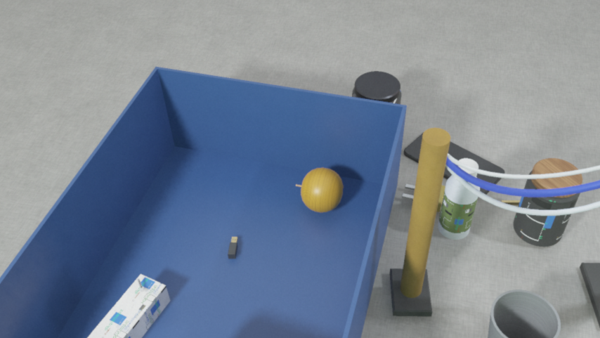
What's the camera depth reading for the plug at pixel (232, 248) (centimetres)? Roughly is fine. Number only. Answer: 95
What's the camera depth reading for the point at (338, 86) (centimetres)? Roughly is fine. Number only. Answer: 124
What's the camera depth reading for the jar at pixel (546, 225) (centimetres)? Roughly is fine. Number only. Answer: 91
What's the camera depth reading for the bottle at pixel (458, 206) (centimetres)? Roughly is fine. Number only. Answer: 91
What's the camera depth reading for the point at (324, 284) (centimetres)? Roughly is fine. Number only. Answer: 91
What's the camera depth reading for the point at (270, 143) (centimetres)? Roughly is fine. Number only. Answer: 105
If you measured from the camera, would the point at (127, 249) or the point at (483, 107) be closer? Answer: point at (127, 249)
